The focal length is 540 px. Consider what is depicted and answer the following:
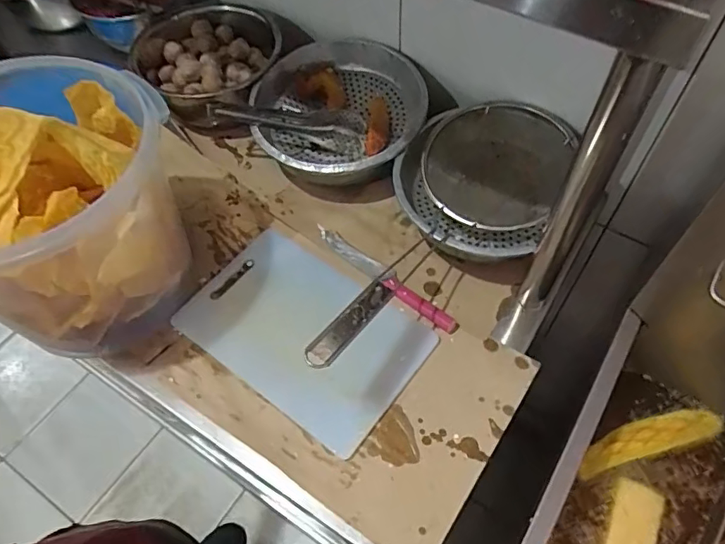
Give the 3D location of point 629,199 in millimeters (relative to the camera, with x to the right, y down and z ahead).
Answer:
(406, -111, 797)

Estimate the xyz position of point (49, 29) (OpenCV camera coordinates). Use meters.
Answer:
(-0.642, -0.500, 1.127)

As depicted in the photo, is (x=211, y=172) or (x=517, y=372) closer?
(x=517, y=372)

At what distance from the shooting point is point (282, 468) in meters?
0.608

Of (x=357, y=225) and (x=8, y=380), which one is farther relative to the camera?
(x=8, y=380)

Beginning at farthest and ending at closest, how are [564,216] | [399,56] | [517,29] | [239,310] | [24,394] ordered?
[24,394] > [517,29] > [399,56] > [239,310] > [564,216]

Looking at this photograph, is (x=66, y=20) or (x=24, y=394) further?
(x=24, y=394)

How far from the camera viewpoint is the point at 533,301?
68.3cm

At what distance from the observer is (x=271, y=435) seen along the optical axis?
24.52 inches

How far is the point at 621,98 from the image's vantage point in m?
0.427

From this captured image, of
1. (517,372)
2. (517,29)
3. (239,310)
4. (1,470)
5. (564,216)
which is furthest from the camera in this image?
(1,470)

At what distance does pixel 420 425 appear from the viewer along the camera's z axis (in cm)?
62.2

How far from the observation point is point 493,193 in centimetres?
72.8

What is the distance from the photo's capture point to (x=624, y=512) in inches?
26.82

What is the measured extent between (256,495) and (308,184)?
0.918 meters

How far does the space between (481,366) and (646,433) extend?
0.288m

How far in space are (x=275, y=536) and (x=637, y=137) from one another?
1.207 metres

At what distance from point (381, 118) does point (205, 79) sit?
30.3cm

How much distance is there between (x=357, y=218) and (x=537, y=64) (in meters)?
0.534

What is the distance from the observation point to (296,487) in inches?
23.14

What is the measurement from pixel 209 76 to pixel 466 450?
69.5 centimetres

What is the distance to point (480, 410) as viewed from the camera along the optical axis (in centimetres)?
62.5

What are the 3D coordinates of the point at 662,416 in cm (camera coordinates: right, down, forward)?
(43.0, 20.7, 75.0)
